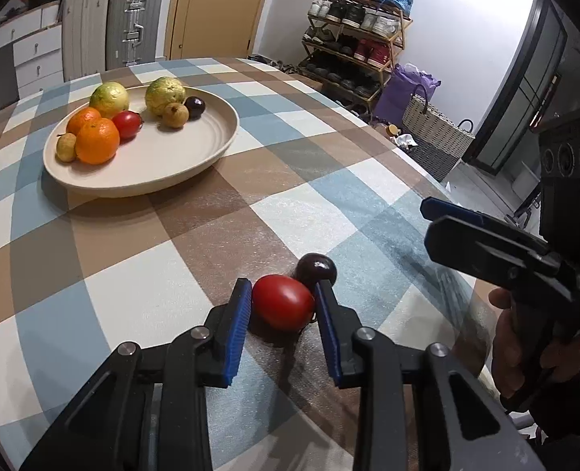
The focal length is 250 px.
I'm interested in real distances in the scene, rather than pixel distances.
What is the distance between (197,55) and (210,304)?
2545 millimetres

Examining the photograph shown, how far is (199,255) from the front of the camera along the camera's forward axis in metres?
0.15

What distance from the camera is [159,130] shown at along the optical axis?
0.21m

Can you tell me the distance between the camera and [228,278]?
14.4cm

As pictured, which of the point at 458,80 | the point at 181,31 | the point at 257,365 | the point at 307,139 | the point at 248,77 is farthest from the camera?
the point at 181,31

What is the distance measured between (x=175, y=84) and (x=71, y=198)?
15.9cm

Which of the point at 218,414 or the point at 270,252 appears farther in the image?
the point at 270,252

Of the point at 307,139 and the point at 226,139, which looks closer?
the point at 226,139

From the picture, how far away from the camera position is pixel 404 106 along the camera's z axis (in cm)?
112.7

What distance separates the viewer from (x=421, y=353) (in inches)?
2.82

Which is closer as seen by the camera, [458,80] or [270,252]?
[270,252]

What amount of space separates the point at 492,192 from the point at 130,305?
255.9 centimetres

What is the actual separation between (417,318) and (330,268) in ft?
0.29

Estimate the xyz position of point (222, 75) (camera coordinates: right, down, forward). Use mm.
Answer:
(-123, -294, 375)

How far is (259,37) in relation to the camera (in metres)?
2.00

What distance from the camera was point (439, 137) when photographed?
2.887 feet

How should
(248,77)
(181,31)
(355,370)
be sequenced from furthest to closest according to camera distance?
(181,31) → (248,77) → (355,370)

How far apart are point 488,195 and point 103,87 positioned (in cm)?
258.5

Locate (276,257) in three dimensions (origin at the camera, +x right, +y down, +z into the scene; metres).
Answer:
(-0.009, 0.015, 0.164)

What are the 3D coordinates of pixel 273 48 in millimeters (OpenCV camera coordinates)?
(-150, -1881, 1977)

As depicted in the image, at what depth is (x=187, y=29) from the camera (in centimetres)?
148.3

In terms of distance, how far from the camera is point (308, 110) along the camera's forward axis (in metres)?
0.35

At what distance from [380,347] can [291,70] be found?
210.8cm
